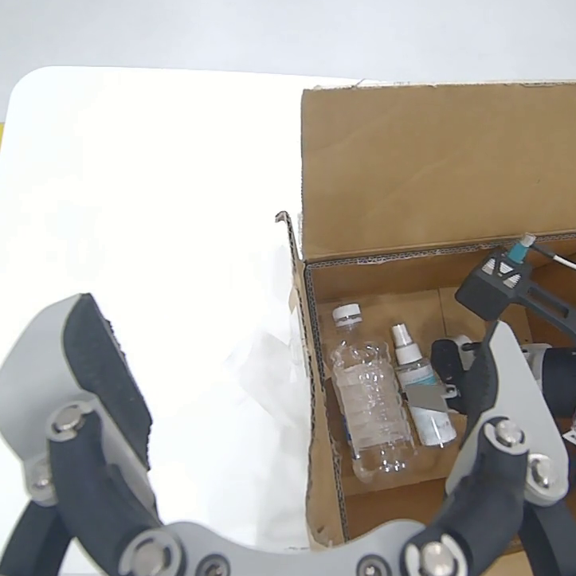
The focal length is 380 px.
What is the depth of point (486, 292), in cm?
28.2
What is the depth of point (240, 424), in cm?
42.4
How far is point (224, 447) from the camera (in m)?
0.419
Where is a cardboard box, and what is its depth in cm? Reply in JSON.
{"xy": [417, 180], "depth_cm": 25.7}
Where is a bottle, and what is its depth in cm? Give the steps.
Pixel: (360, 364)
Endpoints: (349, 305), (388, 476)
Apparent size = sqrt((388 - 349)^2 + (476 - 305)^2) = 175 px
Real size: about 18.1 cm
Depth = focal length * real size / apparent size = 380 * 18.1 / 175 = 39.3 cm
